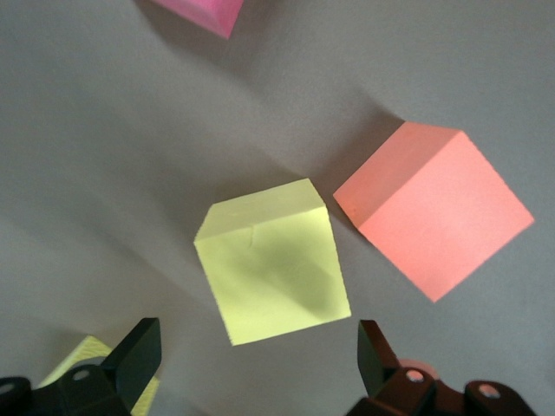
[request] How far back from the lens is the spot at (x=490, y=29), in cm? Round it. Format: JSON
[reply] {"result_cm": 18}
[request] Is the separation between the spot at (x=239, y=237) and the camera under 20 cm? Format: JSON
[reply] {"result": true}
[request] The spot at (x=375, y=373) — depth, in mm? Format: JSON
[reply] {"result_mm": 123}
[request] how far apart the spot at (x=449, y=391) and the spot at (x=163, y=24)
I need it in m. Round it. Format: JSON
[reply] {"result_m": 0.21}
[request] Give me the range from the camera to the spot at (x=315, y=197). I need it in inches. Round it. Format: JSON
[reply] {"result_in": 6}
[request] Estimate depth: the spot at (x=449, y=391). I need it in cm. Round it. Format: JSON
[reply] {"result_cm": 11}
